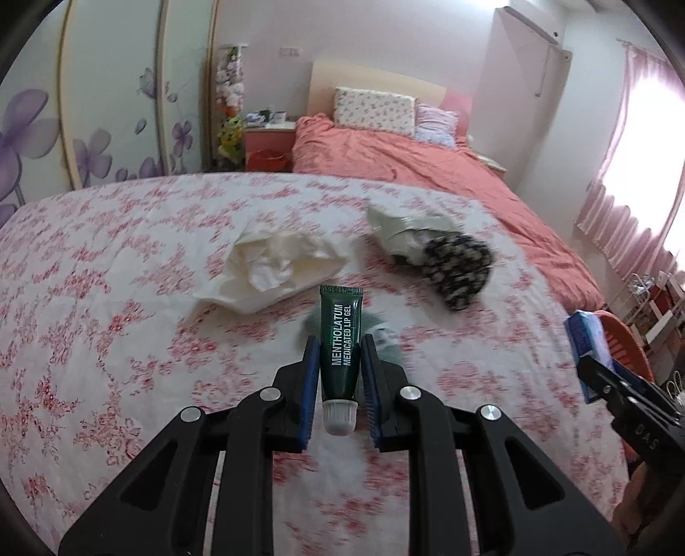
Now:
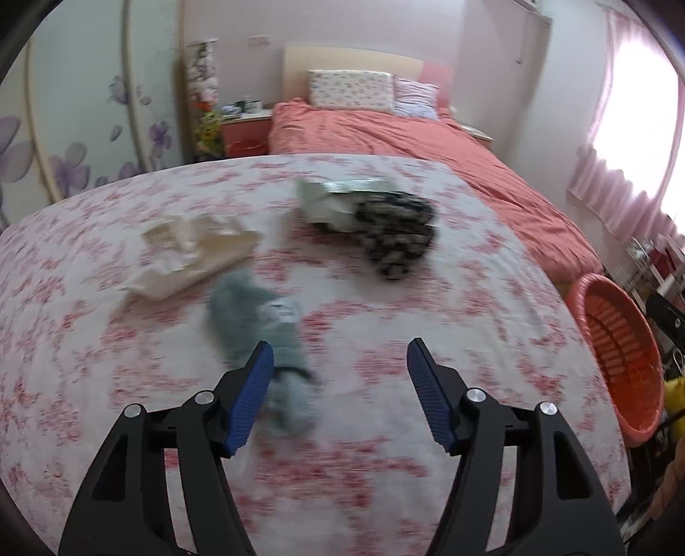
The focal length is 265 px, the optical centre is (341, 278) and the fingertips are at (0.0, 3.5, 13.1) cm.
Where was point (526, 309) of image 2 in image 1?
[552, 339]
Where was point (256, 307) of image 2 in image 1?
[366, 330]
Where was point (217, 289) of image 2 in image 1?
[312, 309]
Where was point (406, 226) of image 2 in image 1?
[472, 266]
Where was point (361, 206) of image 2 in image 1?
[436, 245]
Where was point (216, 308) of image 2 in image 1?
[312, 327]
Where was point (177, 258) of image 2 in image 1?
[273, 276]
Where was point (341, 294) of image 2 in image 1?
[417, 320]
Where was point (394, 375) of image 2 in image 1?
[465, 389]
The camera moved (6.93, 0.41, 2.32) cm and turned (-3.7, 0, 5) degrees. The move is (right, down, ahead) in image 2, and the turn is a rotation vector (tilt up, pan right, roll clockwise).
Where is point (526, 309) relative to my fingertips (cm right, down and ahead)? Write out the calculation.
Match in image 1: (552, 339)
Lens distortion: too large to triangulate
Estimated depth ≈ 20.5 cm
Right of the camera ≈ 17.6 cm
Down from the camera ≈ 2.9 cm
Offset = (right, down, depth) - fingertips = (17.6, 2.9, 20.5) - (0.0, 3.5, 13.1) = (17.6, -0.6, 7.4) cm
Would the fingertips close on that exact spot? no
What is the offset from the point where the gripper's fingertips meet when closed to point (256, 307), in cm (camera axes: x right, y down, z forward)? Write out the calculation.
Match in image 1: (366, 330)
Lens distortion: small
Corrected for the turn = (366, 330) rotated by (3.7, 0, -5) degrees = (369, 310)
Parallax in x = 369 - 256 = 113 px
Pixels from centre = 369 - 341 = 28 px
Depth = (focal length × move right - pixels from centre × move ahead) / parallax = (265 × 6.93 - 28 × 2.32) / 113 = (1836.45 - 64.96) / 113 = 1771.49 / 113 = 15.7 cm
Right of the camera ≈ -5.3 cm
Down from the camera ≈ 1.8 cm
Offset = (right, down, depth) - fingertips = (-5.3, 1.8, 15.7) - (0.0, 3.5, 13.1) = (-5.3, -1.7, 2.6) cm
Would the fingertips close on that exact spot? no
